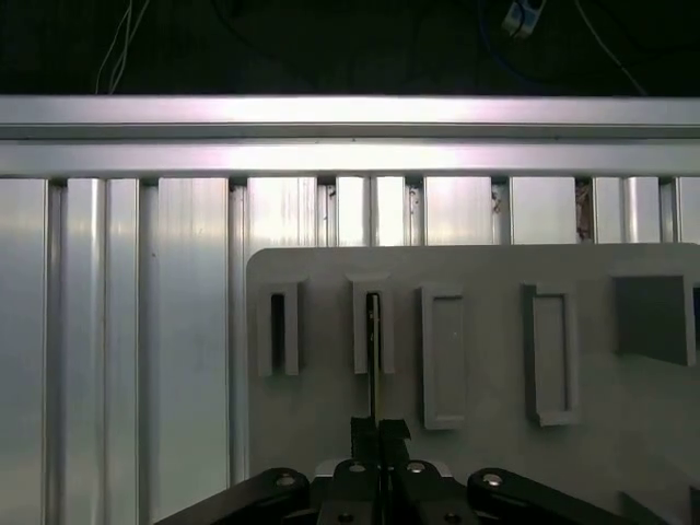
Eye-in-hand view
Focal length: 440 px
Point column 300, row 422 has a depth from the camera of 0.185m.
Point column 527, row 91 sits 1.050m from the camera.
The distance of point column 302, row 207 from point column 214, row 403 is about 0.095m.
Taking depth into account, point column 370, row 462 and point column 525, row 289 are 0.107m apart.
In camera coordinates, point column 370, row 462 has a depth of 0.120m.
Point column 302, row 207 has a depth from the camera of 0.196m.
